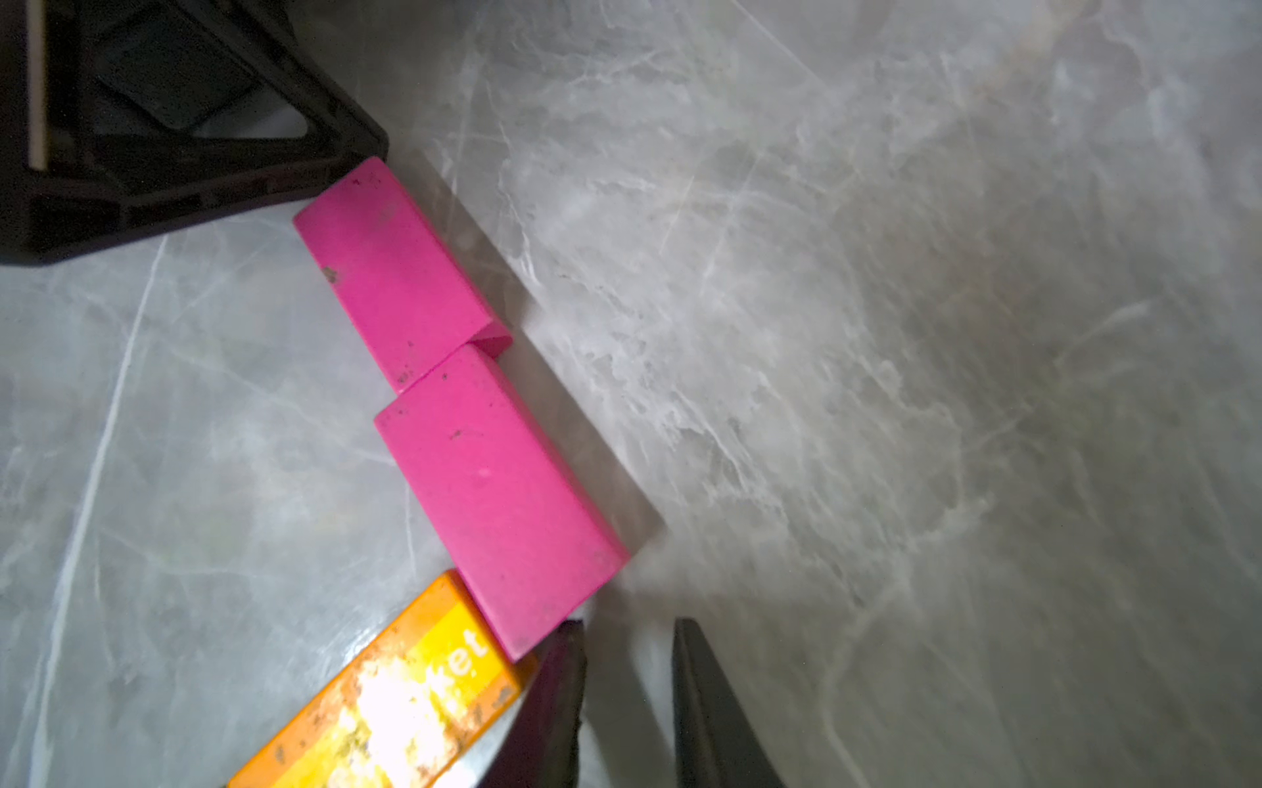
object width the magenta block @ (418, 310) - 3 centimeters
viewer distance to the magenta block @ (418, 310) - 11 centimeters
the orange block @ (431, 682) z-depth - 9 centimeters
